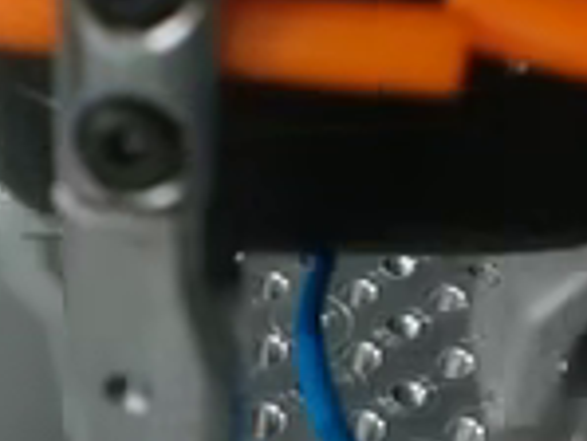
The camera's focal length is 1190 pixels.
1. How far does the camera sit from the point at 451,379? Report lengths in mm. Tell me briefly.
About 252 mm from the camera.
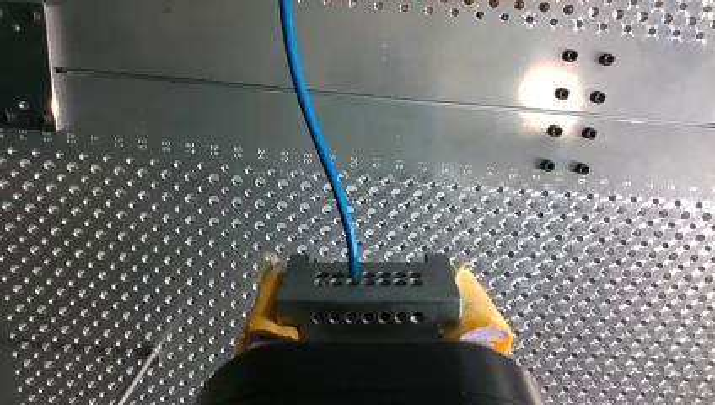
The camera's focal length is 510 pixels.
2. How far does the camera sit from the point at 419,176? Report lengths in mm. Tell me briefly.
About 443 mm from the camera.
